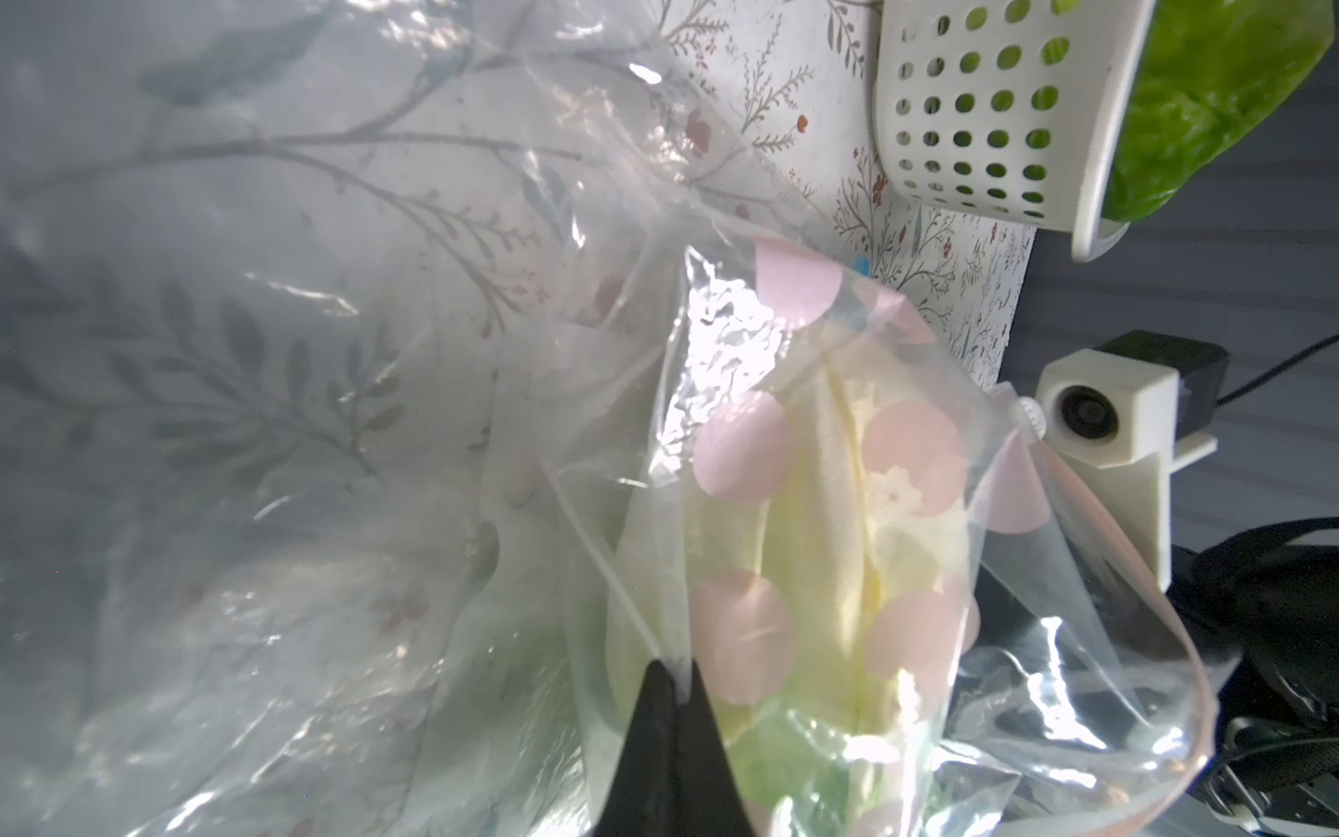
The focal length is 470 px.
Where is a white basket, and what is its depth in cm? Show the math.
Pixel: (1006, 79)
Endpoints: (875, 106), (1119, 130)
Span in the image = sqrt((1119 - 875)**2 + (130 - 106)**2) = 245 px
Real span ~ 8.5 cm
Distance from the camera = focal length * real span / span in the image = 470 * 8.5 / 245 = 16.3 cm
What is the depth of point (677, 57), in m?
0.125
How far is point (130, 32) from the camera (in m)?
0.062
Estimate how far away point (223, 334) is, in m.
0.075
